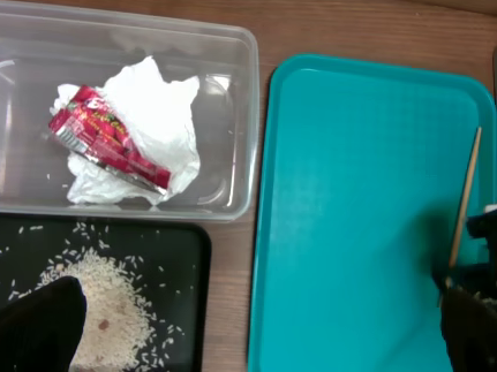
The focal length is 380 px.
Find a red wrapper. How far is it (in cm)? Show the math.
Location: (88, 129)
Edges: (67, 105), (150, 188)
Apparent size = sqrt((150 - 67)**2 + (188 - 105)**2) = 117 px
Physical size ~ 11.7 cm
Distance = focal length * physical size / apparent size = 380 * 11.7 / 117 = 38.0 cm
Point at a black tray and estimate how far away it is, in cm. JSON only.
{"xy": [173, 244], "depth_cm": 42.3}
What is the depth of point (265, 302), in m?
0.431
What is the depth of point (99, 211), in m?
0.374
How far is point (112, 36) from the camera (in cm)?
38.0
